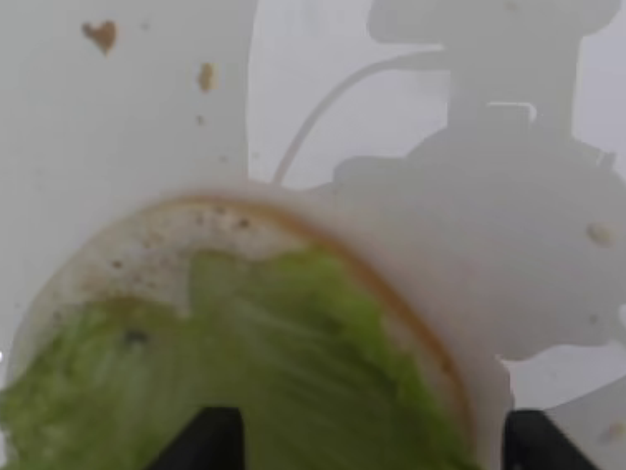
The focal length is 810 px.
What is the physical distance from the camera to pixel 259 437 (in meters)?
0.142

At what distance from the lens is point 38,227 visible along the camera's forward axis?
0.533 ft

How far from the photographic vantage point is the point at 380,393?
5.38 inches

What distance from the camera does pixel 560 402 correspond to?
149mm

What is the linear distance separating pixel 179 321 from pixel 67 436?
0.103 ft

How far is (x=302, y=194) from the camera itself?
5.86 inches

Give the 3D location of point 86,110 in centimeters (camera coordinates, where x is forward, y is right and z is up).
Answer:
(15.4, -4.1, 2.3)

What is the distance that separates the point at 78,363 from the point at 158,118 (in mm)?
47

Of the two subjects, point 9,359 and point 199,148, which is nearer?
point 199,148

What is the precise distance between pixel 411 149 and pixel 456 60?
0.017 meters

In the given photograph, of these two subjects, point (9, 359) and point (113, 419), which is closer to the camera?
point (113, 419)

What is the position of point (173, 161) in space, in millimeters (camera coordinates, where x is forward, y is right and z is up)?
(153, -26, 14)

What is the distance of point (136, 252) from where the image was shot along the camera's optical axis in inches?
5.68

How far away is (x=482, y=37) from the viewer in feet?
0.442

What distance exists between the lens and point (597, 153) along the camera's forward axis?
0.136 meters

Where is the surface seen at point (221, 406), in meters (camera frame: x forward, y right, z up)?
(0.143, -0.016, -0.030)

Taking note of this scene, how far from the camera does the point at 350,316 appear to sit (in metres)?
0.137

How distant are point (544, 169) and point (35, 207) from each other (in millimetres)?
96

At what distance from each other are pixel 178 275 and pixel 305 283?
0.023 meters

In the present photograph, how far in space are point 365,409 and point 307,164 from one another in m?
0.045

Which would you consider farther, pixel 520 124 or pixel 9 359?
pixel 9 359
